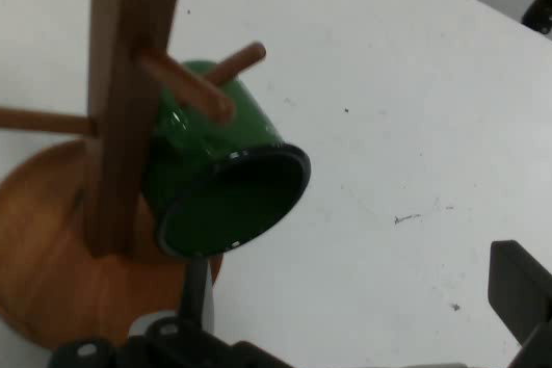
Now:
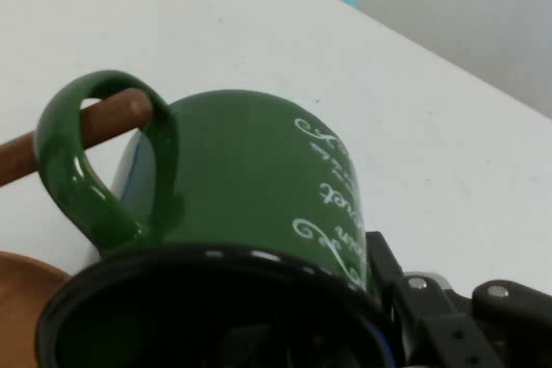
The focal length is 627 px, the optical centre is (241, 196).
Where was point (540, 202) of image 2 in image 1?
[452, 61]
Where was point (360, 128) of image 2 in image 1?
[323, 16]
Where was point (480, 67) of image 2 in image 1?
out of view
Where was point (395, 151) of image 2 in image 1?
[351, 33]
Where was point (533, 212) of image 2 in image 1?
[448, 70]
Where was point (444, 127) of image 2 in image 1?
[382, 8]
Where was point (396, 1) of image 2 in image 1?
out of view
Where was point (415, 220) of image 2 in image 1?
[371, 86]
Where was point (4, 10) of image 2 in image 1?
out of view
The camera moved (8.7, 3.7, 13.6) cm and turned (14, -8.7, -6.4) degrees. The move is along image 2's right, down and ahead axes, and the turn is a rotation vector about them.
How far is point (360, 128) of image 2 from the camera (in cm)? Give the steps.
Match in image 1: (323, 16)
Lens distortion: small
Without the rotation = (323, 16) rotated by (-14, 8.7, 6.4) degrees = (429, 186)
Shift in x = 429 − 360 = 69 px
Pixels from centre = 429 − 241 = 188 px
Depth = (focal length × move right − pixels from centre × move ahead) ÷ shift = (627 × 8.7 − 188 × 13.6) ÷ 69 = (5454.9 − 2556.8) ÷ 69 = 2898.1 ÷ 69 = 42.0 cm
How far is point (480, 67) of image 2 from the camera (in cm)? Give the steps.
Match in image 1: out of view, so can't triangulate
Depth by eye ≈ 74.4 cm
